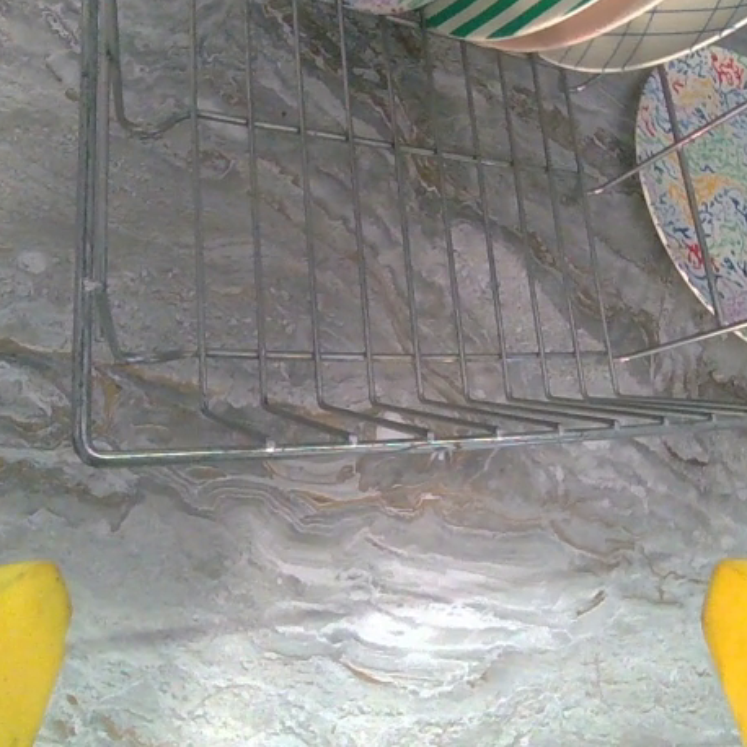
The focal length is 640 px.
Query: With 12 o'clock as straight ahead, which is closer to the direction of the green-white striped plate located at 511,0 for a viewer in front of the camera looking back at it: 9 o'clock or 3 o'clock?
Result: 9 o'clock
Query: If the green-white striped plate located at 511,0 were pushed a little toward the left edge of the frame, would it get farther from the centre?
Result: no
